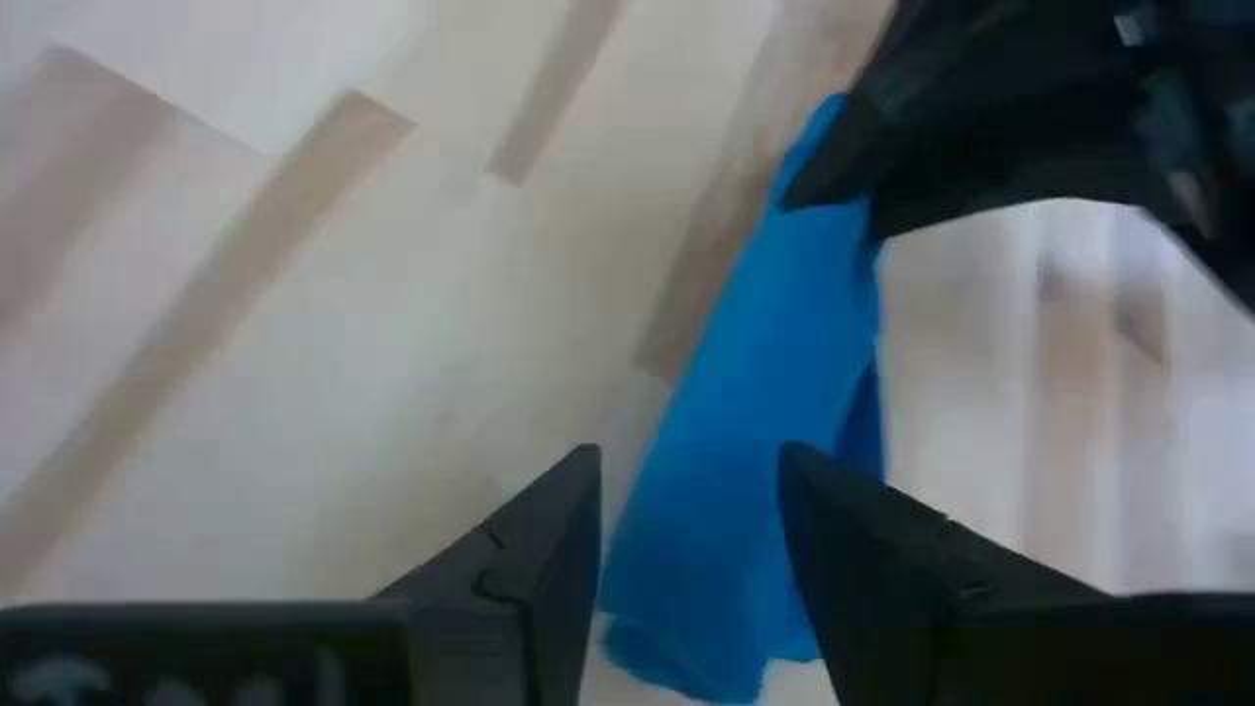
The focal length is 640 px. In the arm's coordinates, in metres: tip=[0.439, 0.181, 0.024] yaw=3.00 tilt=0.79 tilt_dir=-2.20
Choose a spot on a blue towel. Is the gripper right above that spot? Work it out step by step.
Blue towel: at (755, 471)
Spot straight below the gripper: (635, 476)
Gap right in the picture ≈ 0.026 m
Gap up in the picture ≈ 0.002 m
Picture right, in the arm's axes = (cos(yaw), sin(yaw)) = (cos(3.00), sin(3.00)) = (-0.990, 0.141)
Picture up, in the arm's axes = (-sin(yaw), cos(yaw)) = (-0.141, -0.990)
Move = gap right × picture right + gap up × picture up = 0.026 × (-0.990, 0.141) + 0.002 × (-0.141, -0.990) = (-0.026, 0.002) m
Target = tip + move = (0.439, 0.181) + (-0.026, 0.002) = (0.413, 0.183) m
Distance to move = √((-0.026)² + 0.002²) = 0.026 m
Lined up (within 0.02 m)? 0.026 ≥ 0.02, so no
